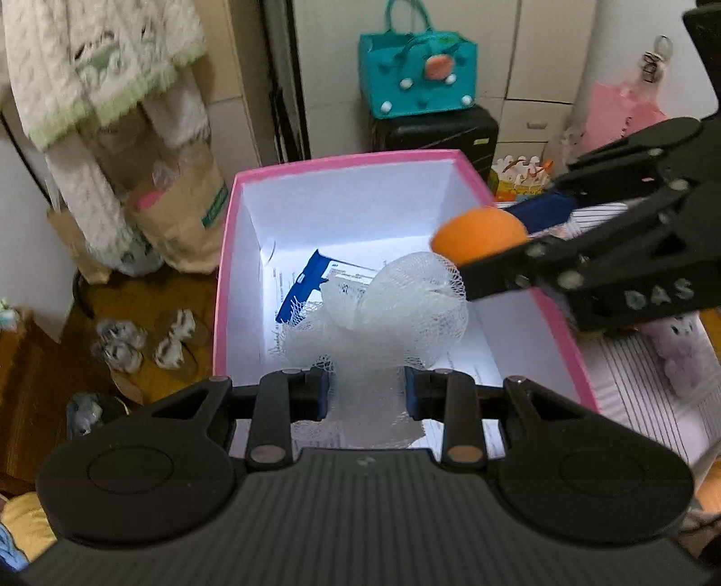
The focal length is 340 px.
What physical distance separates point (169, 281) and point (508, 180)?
1373mm

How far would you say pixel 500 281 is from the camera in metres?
0.13

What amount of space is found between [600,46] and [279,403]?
4.629 ft

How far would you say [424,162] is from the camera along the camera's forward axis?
0.29m

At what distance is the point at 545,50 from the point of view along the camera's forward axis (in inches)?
32.65

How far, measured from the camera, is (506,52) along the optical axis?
839 millimetres

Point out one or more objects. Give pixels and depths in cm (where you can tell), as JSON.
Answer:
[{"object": "ball", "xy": [480, 235], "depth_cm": 14.6}, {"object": "black suitcase", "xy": [437, 128], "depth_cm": 81.1}, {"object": "paper bag", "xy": [180, 211], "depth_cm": 82.8}, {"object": "teal bag", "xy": [416, 75], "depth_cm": 72.0}, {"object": "white mesh bath puff", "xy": [397, 307]}, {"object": "pink box", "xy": [227, 252], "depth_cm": 22.0}]

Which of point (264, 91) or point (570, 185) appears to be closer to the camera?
point (570, 185)

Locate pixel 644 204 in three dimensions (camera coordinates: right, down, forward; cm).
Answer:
(9.3, -2.5, 8.1)

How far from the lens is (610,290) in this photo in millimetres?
73

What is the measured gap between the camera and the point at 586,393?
155 mm

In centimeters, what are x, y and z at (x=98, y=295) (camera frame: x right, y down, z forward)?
(-115.1, 7.0, 112.2)

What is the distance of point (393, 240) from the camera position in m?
0.36

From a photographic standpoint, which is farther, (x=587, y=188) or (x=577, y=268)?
(x=587, y=188)

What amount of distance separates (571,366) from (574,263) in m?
0.11

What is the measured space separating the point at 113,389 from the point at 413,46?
1.34 metres

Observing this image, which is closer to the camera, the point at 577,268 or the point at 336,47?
the point at 577,268

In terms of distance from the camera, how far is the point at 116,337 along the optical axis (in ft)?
3.08
